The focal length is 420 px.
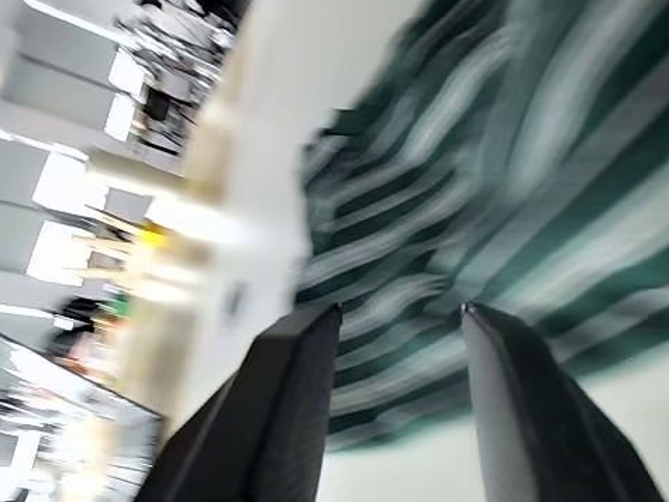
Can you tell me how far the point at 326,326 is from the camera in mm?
84

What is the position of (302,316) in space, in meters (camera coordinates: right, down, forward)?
(-0.006, 0.013, 0.087)

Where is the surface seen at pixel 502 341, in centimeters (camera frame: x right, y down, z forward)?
(3.0, 1.6, 7.1)

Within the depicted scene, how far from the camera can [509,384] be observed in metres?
0.064

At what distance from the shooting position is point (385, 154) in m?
0.259

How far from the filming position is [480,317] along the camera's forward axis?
8.1 centimetres

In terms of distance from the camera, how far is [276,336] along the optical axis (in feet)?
0.250

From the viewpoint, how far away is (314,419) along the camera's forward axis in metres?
0.076

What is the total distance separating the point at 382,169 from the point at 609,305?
0.552 feet

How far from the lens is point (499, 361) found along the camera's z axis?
0.068m

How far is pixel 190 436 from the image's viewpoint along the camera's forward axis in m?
0.063

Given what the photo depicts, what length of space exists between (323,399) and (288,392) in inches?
0.72

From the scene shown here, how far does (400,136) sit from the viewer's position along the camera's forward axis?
24.9cm

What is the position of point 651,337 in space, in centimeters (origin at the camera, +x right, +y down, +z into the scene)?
(8.1, 2.2, 10.0)
